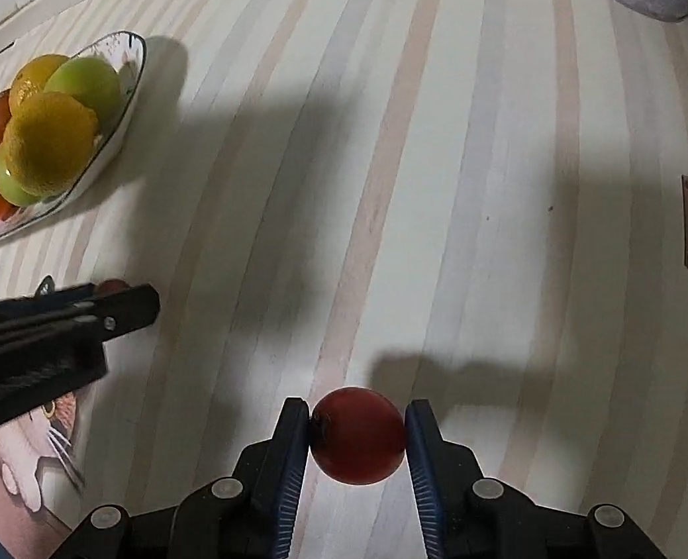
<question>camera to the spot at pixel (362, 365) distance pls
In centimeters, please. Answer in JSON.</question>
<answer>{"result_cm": 16.4}</answer>
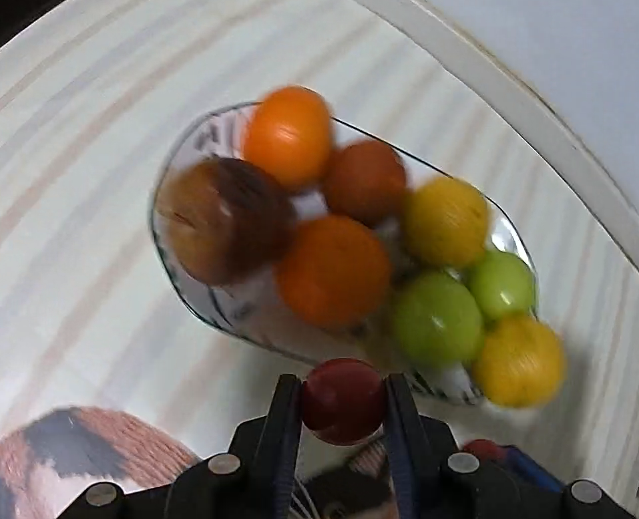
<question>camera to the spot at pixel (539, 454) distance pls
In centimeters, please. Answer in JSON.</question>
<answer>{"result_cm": 28.2}</answer>
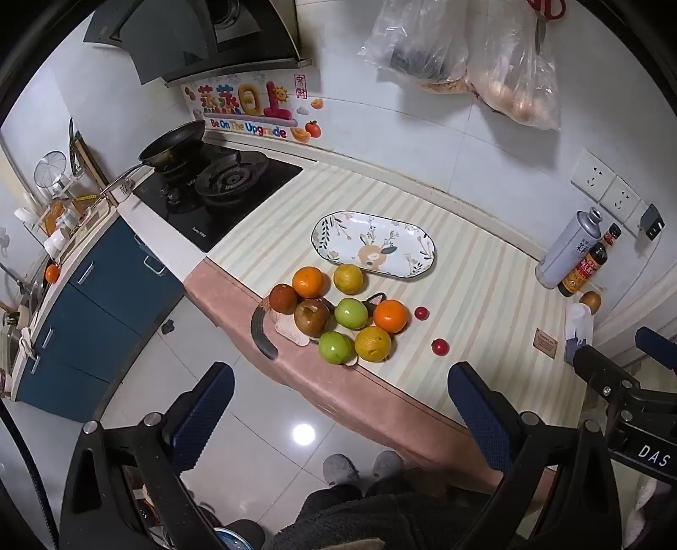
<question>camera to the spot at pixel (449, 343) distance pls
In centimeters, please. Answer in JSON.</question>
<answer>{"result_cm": 46.9}</answer>
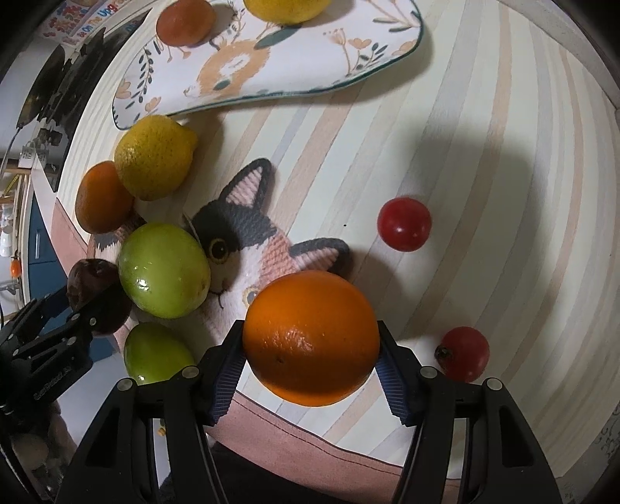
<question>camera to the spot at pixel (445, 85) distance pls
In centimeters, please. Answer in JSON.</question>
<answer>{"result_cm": 10.3}</answer>
